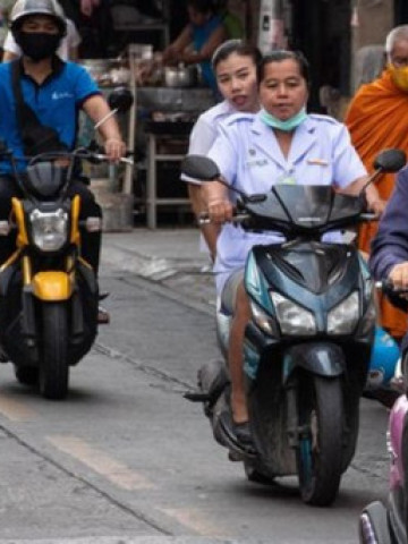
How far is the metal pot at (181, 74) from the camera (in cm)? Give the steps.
Edge pixels: (163, 77), (196, 77)
True span ≈ 27.6 cm
Span in pixels = 196 − 163 = 33 px
Focal length ≈ 4410 px
Distance = focal length × true span / span in pixels = 4410 × 27.6 / 33 = 3688.4 cm
